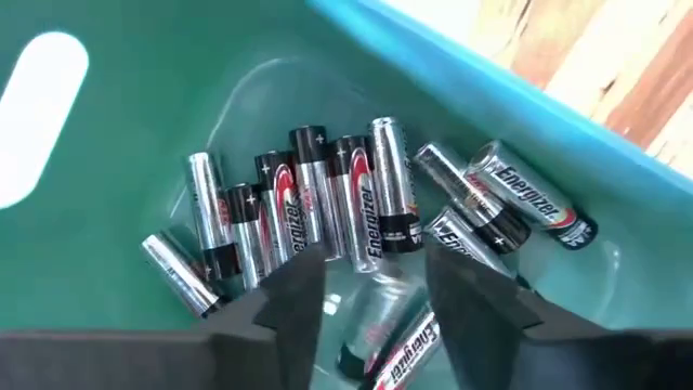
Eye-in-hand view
<question>To push the silvery-grey battery at x=210, y=207 off the farther of the photo's left and right edges, which side of it do I poke, left or right?</question>
<answer>left</answer>
<question>In a mirrored copy of the camera image, which side of the silvery-grey battery at x=210, y=207 would the silvery battery at x=352, y=164 appear on: left or right?</question>
<answer>left</answer>
